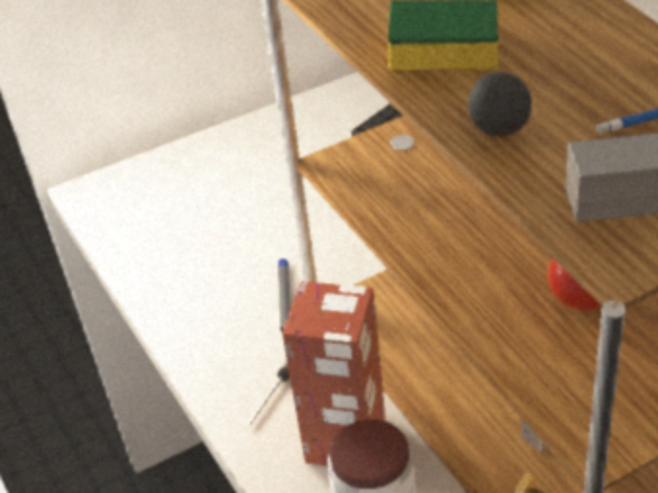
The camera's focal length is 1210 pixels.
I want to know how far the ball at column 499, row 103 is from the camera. About 91.0 centimeters.
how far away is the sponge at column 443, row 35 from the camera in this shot About 99.6 centimeters.
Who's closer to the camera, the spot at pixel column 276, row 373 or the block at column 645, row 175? The block at column 645, row 175.
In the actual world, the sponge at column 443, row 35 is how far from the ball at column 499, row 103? About 11.3 centimeters.
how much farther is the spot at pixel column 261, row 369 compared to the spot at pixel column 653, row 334 About 30.7 centimeters.
